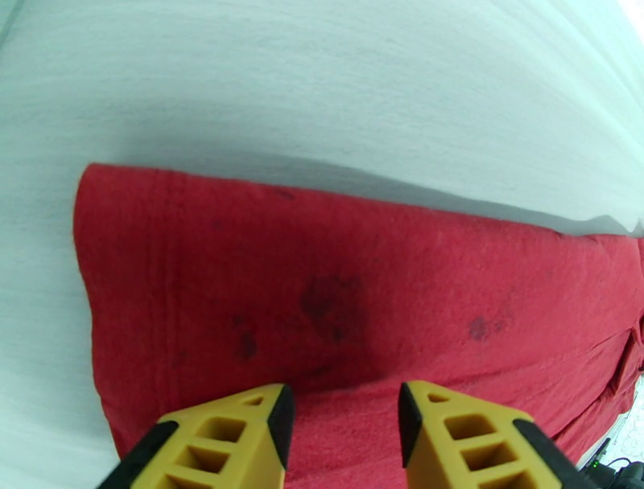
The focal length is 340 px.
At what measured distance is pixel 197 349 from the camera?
79 millimetres

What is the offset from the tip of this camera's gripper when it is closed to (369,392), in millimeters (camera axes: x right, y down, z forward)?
(10, 0, 10)

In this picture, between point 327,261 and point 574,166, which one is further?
point 574,166

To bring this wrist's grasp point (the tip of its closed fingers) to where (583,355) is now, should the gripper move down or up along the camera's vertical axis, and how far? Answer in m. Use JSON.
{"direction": "down", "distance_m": 0.035}

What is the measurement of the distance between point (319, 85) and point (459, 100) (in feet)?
0.181

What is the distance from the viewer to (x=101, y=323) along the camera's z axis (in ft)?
0.227

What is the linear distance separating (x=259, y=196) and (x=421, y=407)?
2.54 inches

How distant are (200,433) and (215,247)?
0.044m

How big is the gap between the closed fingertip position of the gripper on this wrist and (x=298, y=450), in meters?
0.025

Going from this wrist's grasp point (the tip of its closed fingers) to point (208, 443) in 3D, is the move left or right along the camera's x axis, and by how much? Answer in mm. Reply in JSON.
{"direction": "left", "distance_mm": 28}

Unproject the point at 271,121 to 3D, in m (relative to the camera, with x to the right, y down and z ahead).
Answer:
(-0.016, -0.031, 0.084)

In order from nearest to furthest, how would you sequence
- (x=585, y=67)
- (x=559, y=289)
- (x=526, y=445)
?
1. (x=526, y=445)
2. (x=559, y=289)
3. (x=585, y=67)

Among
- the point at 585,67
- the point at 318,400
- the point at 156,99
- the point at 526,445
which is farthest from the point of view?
the point at 585,67

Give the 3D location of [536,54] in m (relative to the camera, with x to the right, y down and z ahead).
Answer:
(0.111, -0.101, 0.133)

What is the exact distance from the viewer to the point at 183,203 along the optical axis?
7.4cm

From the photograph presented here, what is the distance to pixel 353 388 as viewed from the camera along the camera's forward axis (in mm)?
98

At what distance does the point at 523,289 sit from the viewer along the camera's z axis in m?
0.125

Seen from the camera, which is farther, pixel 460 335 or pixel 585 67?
pixel 585 67

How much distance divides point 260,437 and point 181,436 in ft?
0.056

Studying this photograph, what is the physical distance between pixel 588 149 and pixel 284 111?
198 millimetres

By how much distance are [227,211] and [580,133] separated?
207mm

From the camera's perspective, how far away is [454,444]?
55 mm

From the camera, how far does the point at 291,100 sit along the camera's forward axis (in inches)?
3.38

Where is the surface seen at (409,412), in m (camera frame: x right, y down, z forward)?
(0.020, 0.044, 0.078)

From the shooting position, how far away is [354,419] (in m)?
0.099

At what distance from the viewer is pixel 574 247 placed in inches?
5.57

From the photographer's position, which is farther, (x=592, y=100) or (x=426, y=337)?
(x=592, y=100)
